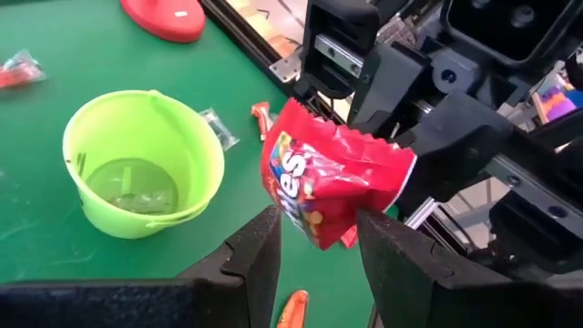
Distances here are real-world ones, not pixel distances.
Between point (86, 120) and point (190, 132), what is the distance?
10.8 cm

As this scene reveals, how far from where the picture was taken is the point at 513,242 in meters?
0.146

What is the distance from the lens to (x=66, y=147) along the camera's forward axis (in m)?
0.246

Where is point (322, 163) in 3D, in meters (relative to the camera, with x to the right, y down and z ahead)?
(0.011, -0.001, 0.108)

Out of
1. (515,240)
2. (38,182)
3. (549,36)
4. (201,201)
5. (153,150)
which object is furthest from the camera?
(153,150)

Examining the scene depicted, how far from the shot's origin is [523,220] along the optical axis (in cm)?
15.0

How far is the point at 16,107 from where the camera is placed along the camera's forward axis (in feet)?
1.129

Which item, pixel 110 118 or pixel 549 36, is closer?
pixel 549 36

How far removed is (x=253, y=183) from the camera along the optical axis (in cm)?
48.7

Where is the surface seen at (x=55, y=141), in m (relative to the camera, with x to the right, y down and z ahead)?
(-0.286, -0.030, 0.349)

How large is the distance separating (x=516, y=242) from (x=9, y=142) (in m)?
0.467

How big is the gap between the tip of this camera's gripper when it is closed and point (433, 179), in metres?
0.072

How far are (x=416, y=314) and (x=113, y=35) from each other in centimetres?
57.0

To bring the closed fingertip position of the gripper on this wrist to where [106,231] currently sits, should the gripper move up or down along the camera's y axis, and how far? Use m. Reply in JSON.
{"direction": "down", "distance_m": 0.055}

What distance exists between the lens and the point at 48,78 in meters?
0.381

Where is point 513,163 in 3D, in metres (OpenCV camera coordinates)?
(0.101, -0.001, 0.135)

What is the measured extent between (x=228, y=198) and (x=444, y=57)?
36.6cm

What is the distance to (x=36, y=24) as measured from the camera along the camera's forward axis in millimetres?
407

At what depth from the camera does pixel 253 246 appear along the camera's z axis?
7.2 centimetres

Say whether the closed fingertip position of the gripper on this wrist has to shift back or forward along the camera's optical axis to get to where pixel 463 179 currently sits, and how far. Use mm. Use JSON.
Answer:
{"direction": "forward", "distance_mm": 28}

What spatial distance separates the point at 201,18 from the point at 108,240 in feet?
1.456

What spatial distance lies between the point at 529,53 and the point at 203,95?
47.7 centimetres

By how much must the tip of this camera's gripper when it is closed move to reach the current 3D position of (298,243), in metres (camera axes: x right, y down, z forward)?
(-0.003, 0.106, 0.371)

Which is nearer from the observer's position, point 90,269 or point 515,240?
point 515,240

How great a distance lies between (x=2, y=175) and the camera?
0.306 meters

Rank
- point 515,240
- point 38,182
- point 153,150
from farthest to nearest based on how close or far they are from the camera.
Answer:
point 153,150
point 38,182
point 515,240

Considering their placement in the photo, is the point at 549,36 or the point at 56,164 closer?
the point at 549,36
